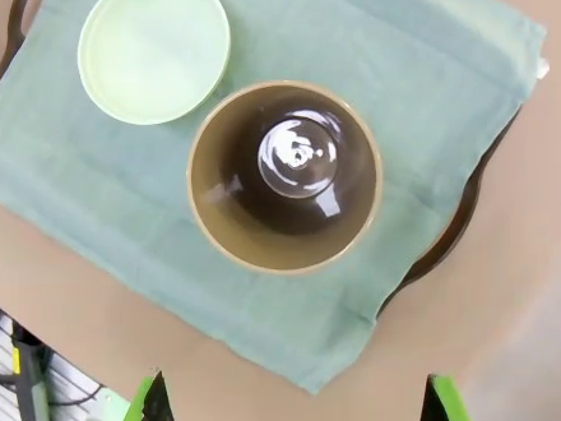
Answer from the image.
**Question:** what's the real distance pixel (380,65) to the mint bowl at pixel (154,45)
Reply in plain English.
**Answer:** Taking depth into account, pixel (380,65) and the mint bowl at pixel (154,45) are 17 centimetres apart.

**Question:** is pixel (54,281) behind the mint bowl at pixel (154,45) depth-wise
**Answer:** yes

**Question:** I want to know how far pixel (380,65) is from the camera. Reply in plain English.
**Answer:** Pixel (380,65) lies at roughly 33 centimetres from the camera.

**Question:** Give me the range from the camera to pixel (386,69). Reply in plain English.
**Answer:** The range from the camera to pixel (386,69) is 33 centimetres.

